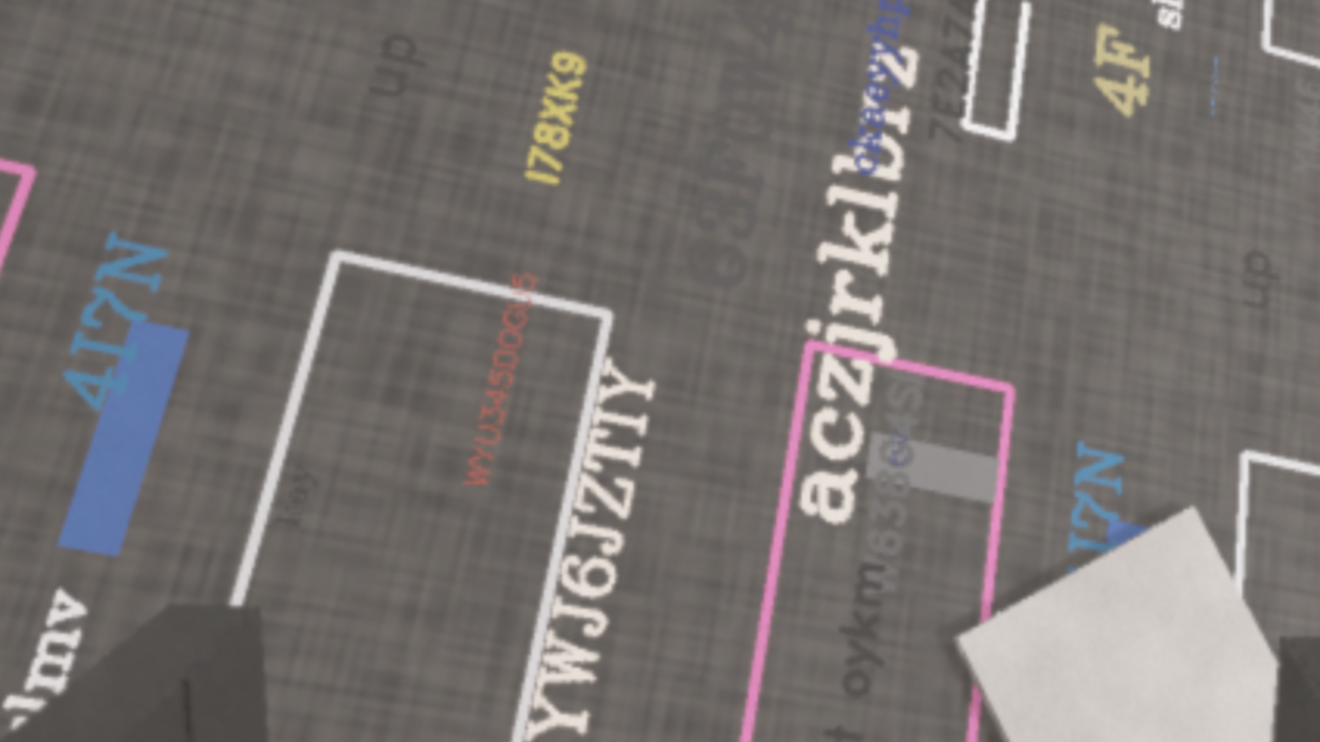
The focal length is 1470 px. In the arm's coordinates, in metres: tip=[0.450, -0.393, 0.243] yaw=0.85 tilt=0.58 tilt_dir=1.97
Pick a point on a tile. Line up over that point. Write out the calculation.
Tile: at (1135, 712)
Spot straight below the gripper: (576, 739)
Error right in the image ≈ 0.128 m
Error up in the image ≈ 0.010 m
Image right, in the arm's axes = (cos(yaw), sin(yaw)) = (cos(0.85), sin(0.85)) = (0.660, 0.751)
Image up, in the arm's axes = (-sin(yaw), cos(yaw)) = (-0.751, 0.660)
Move = error right · image right + error up · image up = 0.128 · (0.660, 0.751) + 0.010 · (-0.751, 0.660) = (0.077, 0.103) m
Target = tip + move = (0.450, -0.393) + (0.077, 0.103) = (0.527, -0.290) m
Distance to move = √(0.077² + 0.103²) = 0.129 m
Already lined up (within 0.02 m)? 0.129 ≥ 0.02, so no
